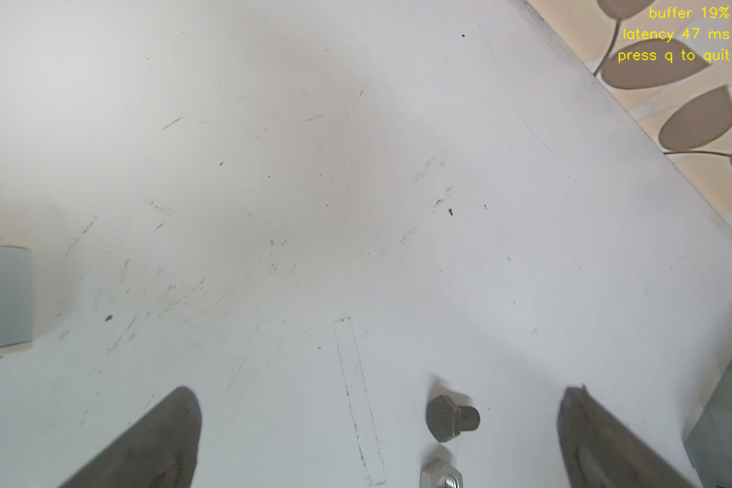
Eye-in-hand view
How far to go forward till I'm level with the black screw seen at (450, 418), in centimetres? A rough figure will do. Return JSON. {"answer_cm": 8}
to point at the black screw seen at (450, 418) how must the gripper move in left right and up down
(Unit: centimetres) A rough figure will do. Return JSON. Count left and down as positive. {"left_cm": -4, "down_cm": 12}
